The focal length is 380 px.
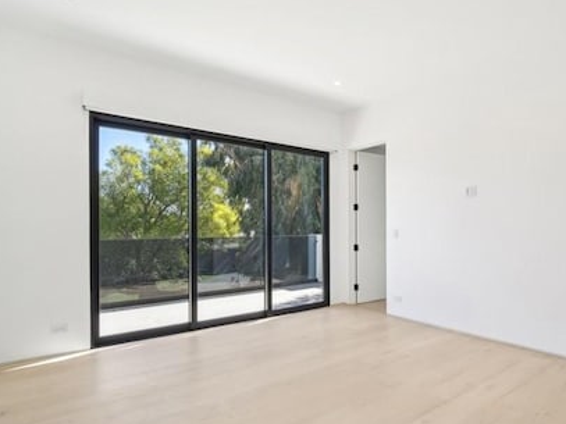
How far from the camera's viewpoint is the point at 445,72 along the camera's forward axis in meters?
4.03

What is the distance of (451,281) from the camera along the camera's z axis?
4138 mm

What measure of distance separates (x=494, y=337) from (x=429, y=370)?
1199mm

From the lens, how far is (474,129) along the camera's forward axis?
3.93 metres

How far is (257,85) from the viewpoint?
4812mm

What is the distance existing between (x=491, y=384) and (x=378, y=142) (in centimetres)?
343

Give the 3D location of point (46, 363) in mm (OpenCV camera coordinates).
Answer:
(-1989, 1317, 3647)

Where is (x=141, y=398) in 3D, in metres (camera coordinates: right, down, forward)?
(-0.96, 1.31, 2.83)

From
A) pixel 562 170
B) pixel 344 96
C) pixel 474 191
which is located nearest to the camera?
pixel 562 170

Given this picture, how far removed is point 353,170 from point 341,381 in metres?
3.60

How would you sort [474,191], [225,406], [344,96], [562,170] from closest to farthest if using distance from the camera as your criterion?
[225,406]
[562,170]
[474,191]
[344,96]

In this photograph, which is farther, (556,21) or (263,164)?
(263,164)

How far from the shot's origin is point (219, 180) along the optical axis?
15.9ft

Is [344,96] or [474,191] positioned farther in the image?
[344,96]

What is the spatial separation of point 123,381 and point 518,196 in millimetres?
3865

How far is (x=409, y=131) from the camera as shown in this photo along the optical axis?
15.5ft

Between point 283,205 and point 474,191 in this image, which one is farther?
point 283,205

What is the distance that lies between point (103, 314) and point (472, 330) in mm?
3861

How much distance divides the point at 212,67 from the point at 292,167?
1722mm

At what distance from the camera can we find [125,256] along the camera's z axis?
14.0ft

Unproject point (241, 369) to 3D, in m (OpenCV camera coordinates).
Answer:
(-0.33, 1.33, 3.28)

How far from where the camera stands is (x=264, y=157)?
5221mm

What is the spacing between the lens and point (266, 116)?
16.8ft
